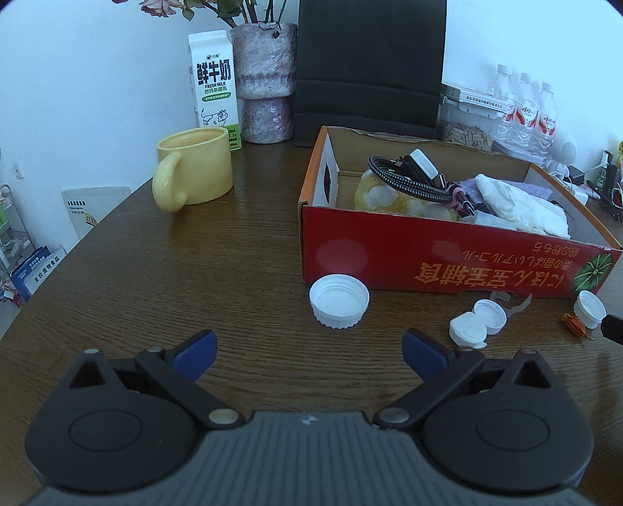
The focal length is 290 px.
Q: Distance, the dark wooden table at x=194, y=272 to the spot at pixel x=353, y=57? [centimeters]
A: 42.5 cm
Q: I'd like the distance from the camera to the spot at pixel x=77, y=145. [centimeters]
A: 68.0 cm
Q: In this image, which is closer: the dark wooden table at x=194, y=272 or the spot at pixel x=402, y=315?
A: the spot at pixel x=402, y=315
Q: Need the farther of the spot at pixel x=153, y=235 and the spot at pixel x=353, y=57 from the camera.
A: the spot at pixel x=353, y=57
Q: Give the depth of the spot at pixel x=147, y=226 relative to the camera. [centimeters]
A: 29.7 cm
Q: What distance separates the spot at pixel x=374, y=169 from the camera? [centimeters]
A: 22.9 cm
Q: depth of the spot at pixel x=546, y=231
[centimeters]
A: 20.0 cm
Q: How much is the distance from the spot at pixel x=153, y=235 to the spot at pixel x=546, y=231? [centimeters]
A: 39.5 cm
